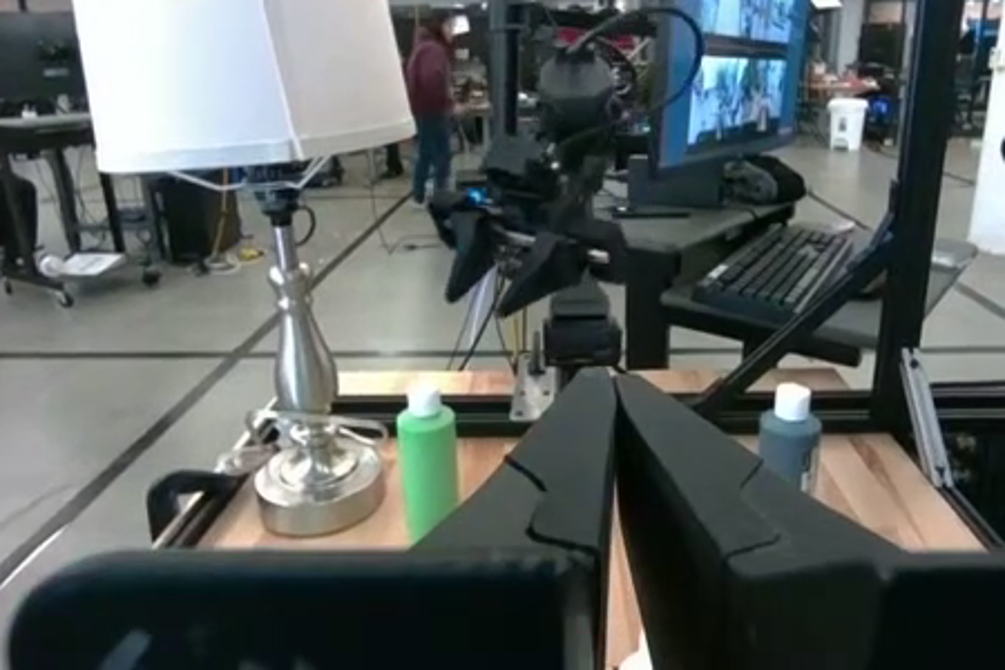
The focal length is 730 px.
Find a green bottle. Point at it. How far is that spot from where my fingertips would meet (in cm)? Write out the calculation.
Where the fingertips would meet: at (614, 401), depth ≈ 11.0 cm
Green bottle: at (429, 420), depth ≈ 55.0 cm
Forward = object depth - fingertip depth = 55.0 - 11.0 = 44.0 cm
Right of the fingertips ≈ -9.9 cm
Down from the fingertips ≈ 9.2 cm
Straight-line distance = √(forward² + right² + down²) = √(44.0² + (-9.9)² + 9.2²) = 46.0 cm
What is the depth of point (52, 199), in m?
3.817
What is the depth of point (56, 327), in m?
2.884
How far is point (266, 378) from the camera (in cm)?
248.0
